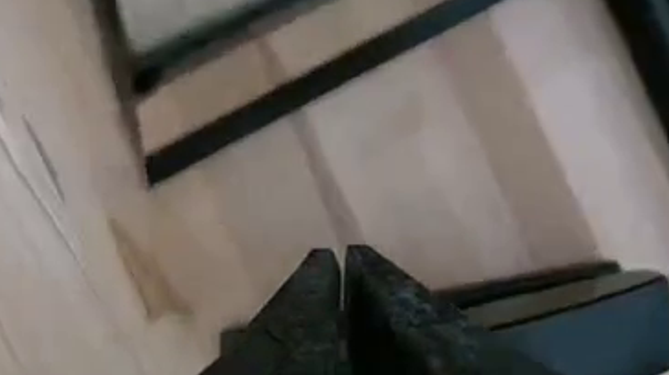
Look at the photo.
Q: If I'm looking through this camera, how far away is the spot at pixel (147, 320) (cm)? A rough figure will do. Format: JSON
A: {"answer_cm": 19}
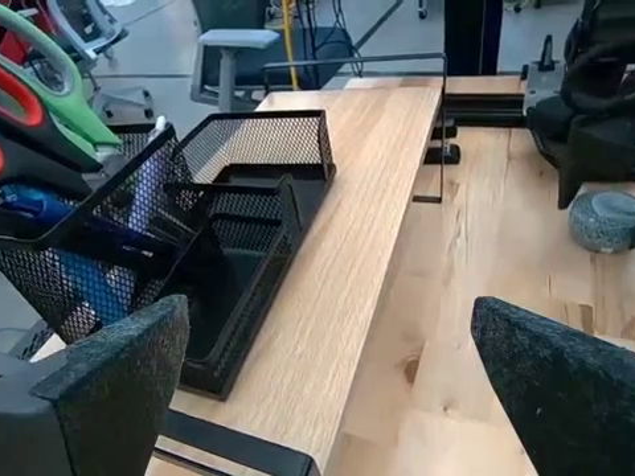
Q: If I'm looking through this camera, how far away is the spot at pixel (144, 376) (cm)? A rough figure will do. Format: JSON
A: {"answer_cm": 8}
